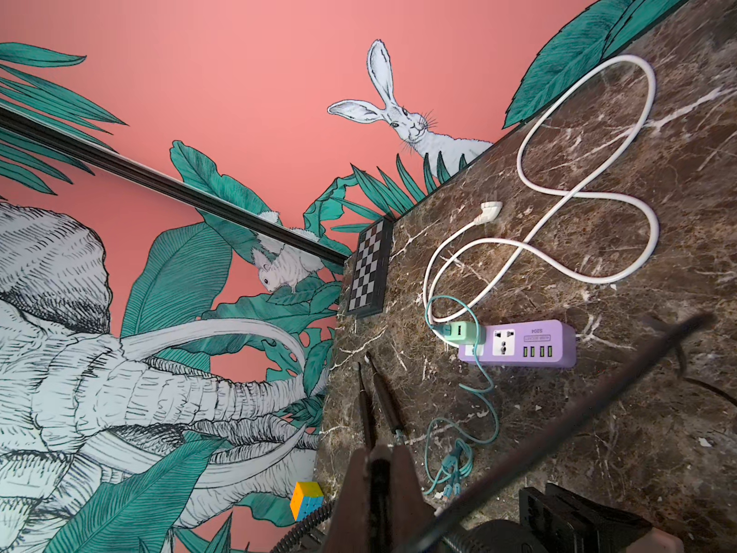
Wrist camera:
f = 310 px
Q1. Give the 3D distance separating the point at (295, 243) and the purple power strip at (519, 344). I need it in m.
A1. 0.782 m.

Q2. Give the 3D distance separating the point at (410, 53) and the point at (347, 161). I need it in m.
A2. 0.265 m.

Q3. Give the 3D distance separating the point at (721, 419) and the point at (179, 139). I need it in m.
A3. 0.986 m.

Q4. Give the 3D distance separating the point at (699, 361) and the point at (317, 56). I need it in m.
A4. 0.645 m.

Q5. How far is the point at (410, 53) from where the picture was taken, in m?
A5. 0.526 m.

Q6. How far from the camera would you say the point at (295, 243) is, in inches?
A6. 40.4 in.

